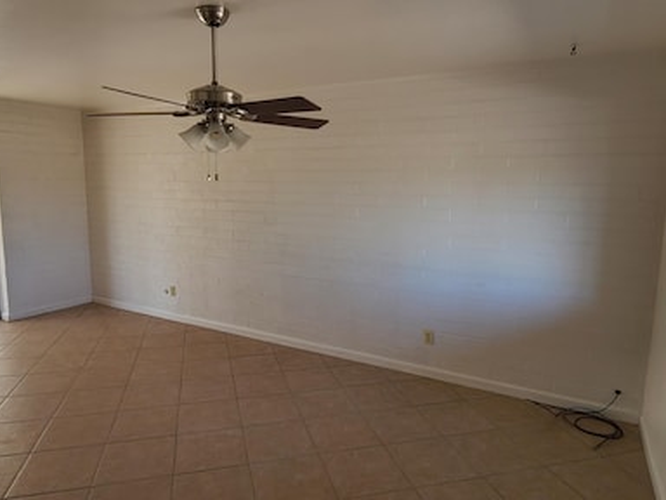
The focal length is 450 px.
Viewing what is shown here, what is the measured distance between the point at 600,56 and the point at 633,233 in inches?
44.1

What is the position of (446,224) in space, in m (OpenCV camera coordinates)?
(0.85, -0.19, 3.51)

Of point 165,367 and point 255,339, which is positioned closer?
point 165,367

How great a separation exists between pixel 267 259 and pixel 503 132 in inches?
91.5

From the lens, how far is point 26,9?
2070mm

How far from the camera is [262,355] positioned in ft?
13.7

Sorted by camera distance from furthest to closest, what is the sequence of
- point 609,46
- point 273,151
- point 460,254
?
point 273,151
point 460,254
point 609,46

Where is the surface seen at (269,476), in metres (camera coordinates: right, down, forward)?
(-0.35, 1.23, 2.45)

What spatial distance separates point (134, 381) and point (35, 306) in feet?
8.06

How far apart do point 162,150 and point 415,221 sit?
2.90m

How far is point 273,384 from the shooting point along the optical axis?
140 inches

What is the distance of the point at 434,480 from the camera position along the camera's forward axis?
2.49 meters

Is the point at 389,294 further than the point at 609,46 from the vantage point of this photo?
Yes

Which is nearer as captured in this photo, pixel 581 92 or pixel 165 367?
pixel 581 92

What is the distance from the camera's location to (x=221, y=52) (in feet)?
9.35

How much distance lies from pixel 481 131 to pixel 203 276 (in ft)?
10.1

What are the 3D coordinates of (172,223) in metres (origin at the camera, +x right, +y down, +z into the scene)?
(-1.78, -0.30, 4.90)

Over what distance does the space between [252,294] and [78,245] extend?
2547 mm

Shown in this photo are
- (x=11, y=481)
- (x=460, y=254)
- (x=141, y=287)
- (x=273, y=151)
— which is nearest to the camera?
(x=11, y=481)

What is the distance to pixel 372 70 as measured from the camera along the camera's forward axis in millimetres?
3353

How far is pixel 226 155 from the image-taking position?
4.41 meters

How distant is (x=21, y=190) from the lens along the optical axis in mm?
4809

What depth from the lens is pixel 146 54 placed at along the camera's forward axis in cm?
283
